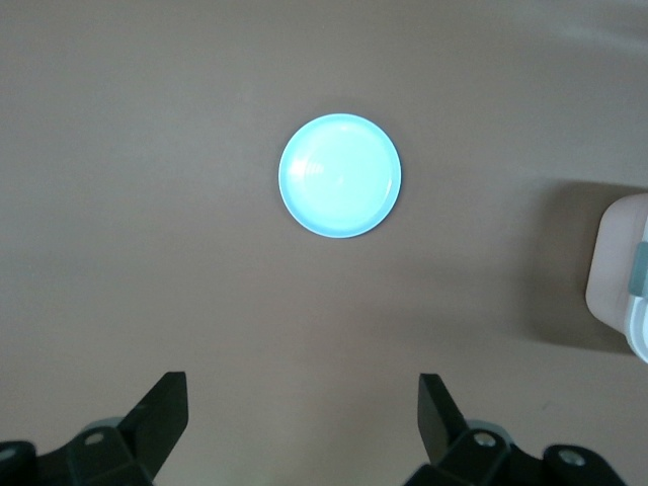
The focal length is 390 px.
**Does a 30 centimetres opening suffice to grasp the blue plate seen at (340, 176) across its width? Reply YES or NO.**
YES

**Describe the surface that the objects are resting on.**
They are on a plain, smooth grey surface with a slight sheen.

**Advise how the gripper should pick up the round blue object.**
Close the fingers gently on opposite sides of its rim, keeping it level.

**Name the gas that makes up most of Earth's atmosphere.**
Nitrogen

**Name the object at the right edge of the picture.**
A white plastic container

